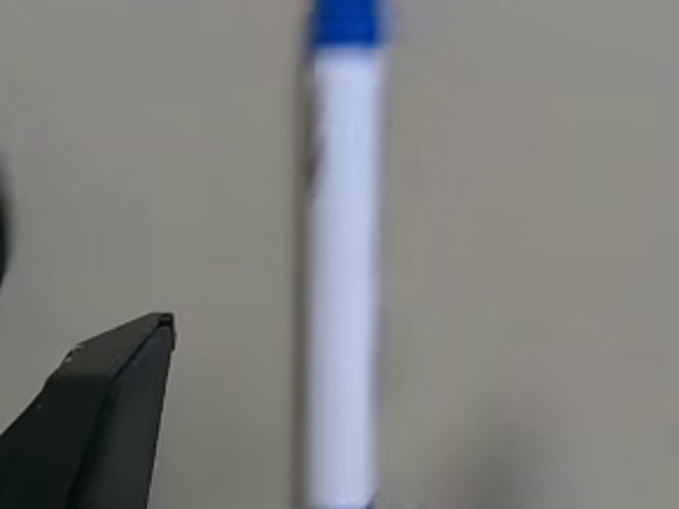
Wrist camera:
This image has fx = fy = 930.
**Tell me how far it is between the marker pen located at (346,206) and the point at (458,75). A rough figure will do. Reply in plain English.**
The distance from the marker pen located at (346,206) to the point at (458,75) is 3 centimeters.

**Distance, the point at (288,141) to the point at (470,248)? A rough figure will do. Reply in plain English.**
As the crow flies, the point at (288,141) to the point at (470,248) is 4 centimeters.

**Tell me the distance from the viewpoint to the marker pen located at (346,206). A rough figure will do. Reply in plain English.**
Measured from the camera, the marker pen located at (346,206) is 18 centimeters away.

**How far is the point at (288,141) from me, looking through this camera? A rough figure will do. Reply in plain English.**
By my estimate, the point at (288,141) is 20 centimeters from the camera.

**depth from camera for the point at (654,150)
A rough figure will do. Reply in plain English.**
From where the picture was taken, the point at (654,150) is about 18 centimeters away.

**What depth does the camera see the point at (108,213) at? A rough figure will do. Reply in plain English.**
From the lens, the point at (108,213) is about 21 centimeters away.

